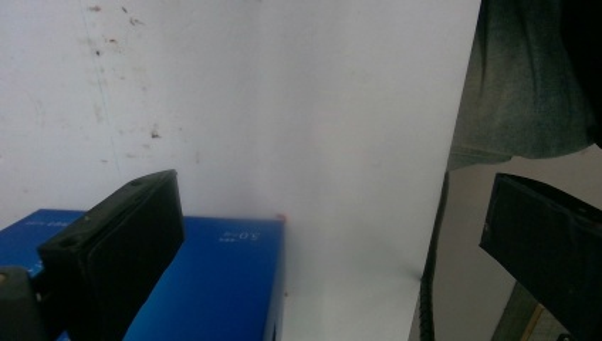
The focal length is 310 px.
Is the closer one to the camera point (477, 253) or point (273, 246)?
point (273, 246)

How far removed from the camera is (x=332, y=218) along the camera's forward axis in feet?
0.967

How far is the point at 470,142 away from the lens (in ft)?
1.250

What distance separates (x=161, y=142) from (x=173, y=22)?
10.0 cm

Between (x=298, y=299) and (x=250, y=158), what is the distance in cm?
16.8

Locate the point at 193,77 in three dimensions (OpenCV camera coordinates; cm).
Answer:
(-8.7, -7.6, 25.0)

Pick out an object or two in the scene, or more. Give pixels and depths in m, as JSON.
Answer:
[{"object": "blue box", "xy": [215, 284], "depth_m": 0.219}]

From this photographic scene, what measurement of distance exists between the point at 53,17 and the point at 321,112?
0.725 ft

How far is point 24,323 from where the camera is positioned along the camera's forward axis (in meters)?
0.052

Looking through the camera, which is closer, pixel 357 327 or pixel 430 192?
pixel 430 192

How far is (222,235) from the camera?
273 millimetres

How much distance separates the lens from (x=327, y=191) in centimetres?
28.4

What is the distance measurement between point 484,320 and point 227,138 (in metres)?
1.450

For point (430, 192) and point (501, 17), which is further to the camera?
point (501, 17)

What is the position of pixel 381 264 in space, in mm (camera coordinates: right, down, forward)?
(81, 96, 314)

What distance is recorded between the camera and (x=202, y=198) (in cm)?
29.2

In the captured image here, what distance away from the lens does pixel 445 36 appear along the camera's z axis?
0.758 ft

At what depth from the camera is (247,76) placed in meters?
0.248
